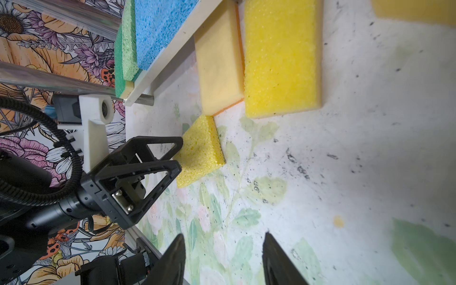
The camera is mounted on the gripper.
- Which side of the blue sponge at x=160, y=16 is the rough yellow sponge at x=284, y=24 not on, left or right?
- Left.
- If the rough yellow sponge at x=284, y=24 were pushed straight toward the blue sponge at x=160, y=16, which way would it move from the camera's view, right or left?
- Left.
